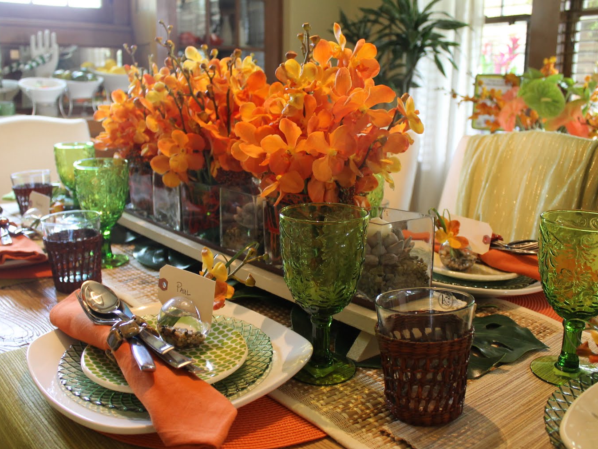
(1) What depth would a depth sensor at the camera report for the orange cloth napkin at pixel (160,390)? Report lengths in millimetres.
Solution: Around 792 mm
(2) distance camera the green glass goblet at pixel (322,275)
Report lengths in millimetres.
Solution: Around 867 mm
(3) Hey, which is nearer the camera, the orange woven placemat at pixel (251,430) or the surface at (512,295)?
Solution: The orange woven placemat at pixel (251,430)
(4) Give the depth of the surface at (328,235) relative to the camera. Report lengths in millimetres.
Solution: Around 852 mm
